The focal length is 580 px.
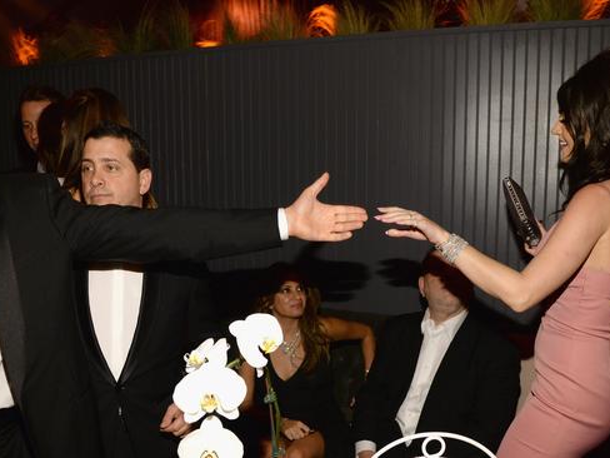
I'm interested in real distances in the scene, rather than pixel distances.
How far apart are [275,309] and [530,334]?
142 cm

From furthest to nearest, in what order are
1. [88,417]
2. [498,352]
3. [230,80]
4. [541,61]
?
[230,80]
[541,61]
[498,352]
[88,417]

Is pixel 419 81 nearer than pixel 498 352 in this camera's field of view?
No

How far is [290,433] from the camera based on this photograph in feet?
9.63

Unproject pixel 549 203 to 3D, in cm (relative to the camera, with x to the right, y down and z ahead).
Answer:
(135, -14, 331)

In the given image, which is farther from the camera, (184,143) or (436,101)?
(184,143)

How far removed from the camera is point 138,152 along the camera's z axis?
215cm

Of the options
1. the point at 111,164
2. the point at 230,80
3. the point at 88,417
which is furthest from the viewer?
the point at 230,80

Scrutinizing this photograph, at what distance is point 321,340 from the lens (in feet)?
10.2

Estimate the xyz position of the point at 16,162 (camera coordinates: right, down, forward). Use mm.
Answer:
(-2475, -575, 4898)

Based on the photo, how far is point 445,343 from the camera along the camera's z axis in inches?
106

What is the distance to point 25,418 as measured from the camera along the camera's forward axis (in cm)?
144

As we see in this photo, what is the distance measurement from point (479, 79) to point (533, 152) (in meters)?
0.50

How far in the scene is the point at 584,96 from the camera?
178 centimetres

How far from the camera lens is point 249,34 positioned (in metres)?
3.89

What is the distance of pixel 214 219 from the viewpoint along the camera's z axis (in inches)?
61.4

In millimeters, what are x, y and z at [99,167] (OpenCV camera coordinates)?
(-739, -222, 2062)

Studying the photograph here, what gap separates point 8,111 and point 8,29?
3.20 metres

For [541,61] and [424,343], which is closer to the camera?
[424,343]

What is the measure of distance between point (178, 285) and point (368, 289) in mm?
1980

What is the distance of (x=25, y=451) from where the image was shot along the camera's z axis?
61.0 inches

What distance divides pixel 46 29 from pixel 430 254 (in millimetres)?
4563

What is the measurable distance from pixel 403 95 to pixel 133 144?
189 cm
